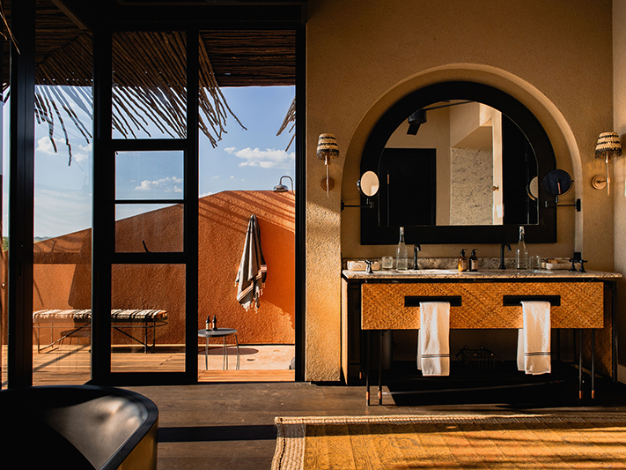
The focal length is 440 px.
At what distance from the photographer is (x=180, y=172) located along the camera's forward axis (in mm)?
3480

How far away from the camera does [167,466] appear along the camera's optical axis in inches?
85.2

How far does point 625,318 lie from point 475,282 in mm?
1320

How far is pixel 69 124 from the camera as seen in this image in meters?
3.02

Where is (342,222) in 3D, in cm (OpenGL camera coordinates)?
(23, 10, -352)

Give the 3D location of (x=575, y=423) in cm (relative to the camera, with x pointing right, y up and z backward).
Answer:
(156, -112, -256)

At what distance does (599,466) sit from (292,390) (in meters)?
1.90

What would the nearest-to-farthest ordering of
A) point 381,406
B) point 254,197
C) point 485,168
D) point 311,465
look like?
1. point 311,465
2. point 381,406
3. point 485,168
4. point 254,197

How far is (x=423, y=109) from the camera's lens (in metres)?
3.47

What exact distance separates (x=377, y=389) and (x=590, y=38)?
316cm

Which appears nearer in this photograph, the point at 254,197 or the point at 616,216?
the point at 616,216

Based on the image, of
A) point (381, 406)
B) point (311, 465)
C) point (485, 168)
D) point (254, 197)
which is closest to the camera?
point (311, 465)

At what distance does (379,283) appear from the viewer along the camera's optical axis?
9.31 feet

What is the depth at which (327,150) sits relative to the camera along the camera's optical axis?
125 inches

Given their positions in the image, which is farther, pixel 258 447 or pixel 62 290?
pixel 62 290

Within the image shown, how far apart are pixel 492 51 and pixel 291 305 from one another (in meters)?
3.38

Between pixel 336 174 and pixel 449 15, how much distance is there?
1514mm

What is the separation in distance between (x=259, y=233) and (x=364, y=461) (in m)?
3.33

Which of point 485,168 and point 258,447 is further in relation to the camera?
point 485,168

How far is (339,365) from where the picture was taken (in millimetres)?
3349

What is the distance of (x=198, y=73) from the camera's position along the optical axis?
3.47 m

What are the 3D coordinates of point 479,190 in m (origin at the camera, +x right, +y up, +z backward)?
(1.33, 0.36, -3.46)

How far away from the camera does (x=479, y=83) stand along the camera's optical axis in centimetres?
349
